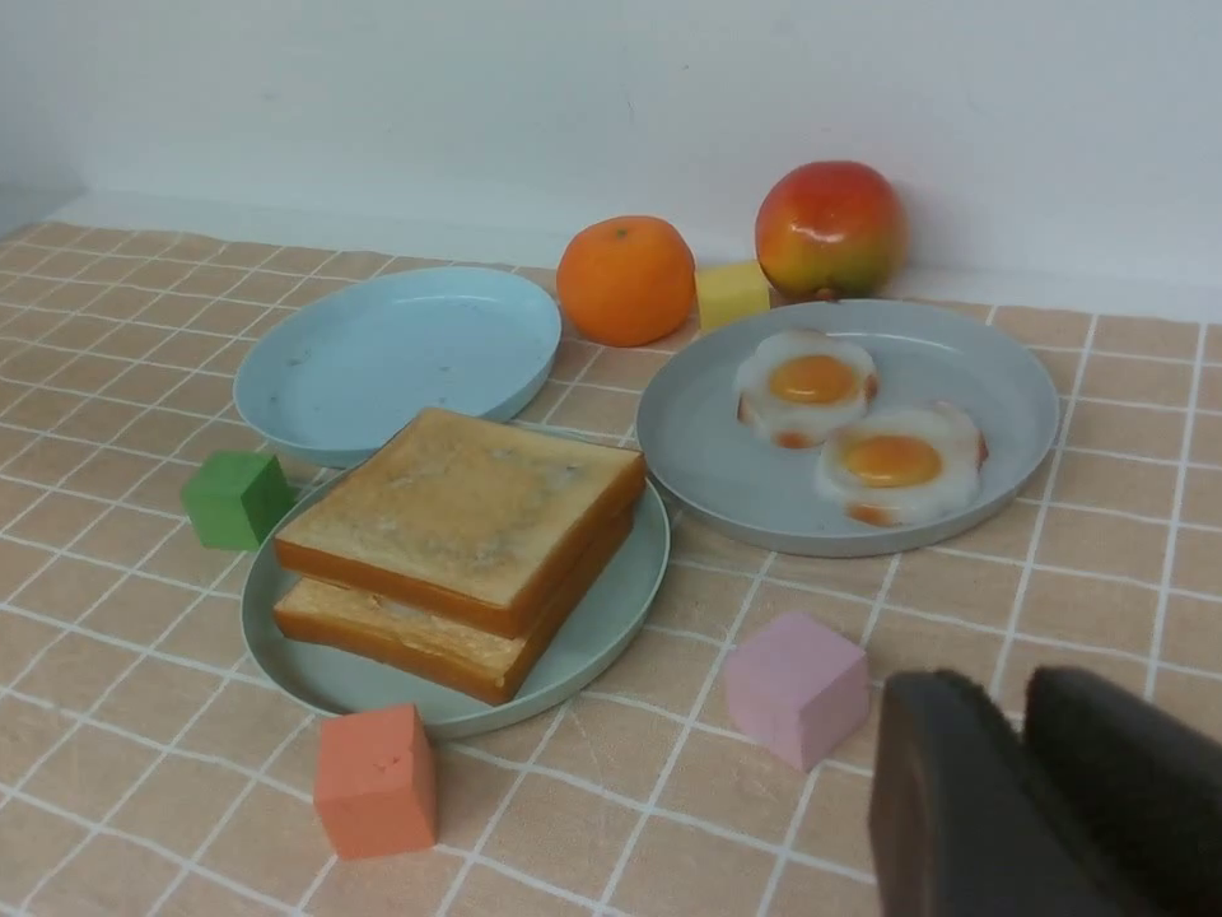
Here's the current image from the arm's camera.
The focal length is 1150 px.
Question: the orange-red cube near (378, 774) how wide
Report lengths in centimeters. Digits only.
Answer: 4.3

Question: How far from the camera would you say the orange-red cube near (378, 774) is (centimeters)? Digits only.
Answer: 39.8

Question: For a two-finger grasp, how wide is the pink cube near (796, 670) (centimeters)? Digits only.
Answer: 5.0

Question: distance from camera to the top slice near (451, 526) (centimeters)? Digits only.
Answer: 47.9

